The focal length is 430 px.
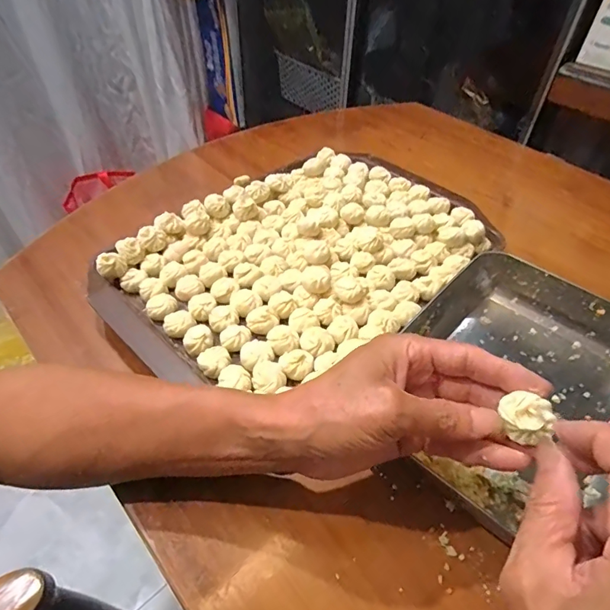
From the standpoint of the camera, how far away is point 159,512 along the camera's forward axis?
30.7cm

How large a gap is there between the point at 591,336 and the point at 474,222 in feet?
0.555

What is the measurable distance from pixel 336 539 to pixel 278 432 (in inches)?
4.34

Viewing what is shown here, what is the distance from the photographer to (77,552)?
1.038 metres

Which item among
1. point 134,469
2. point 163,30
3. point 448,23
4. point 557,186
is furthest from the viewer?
point 163,30

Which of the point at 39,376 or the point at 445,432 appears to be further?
the point at 39,376

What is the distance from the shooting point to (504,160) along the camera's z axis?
0.687 metres

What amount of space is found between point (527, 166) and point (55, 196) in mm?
1353

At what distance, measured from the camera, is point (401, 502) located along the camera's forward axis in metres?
0.317

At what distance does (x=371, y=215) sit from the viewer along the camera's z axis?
0.510m

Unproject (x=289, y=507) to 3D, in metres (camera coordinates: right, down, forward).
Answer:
(-0.011, 0.145, 0.310)

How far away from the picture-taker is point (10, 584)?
41.1 cm

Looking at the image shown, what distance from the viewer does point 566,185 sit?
668mm

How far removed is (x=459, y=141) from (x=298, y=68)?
763 millimetres

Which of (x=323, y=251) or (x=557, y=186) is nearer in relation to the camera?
(x=323, y=251)

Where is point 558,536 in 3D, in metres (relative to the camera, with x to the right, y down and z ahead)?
(0.111, 0.101, 0.189)

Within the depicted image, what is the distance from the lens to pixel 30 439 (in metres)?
0.274

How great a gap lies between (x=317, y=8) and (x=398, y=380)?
1178 millimetres

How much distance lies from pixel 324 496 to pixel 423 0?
1.032 metres

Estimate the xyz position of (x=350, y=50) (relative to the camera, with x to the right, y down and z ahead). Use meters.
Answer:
(0.105, -0.589, 0.999)

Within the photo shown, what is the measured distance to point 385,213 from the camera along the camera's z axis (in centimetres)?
51.2

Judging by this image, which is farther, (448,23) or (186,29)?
(186,29)

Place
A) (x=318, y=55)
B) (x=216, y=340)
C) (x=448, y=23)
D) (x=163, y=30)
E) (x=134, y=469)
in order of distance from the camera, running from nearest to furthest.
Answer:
(x=134, y=469) → (x=216, y=340) → (x=448, y=23) → (x=318, y=55) → (x=163, y=30)
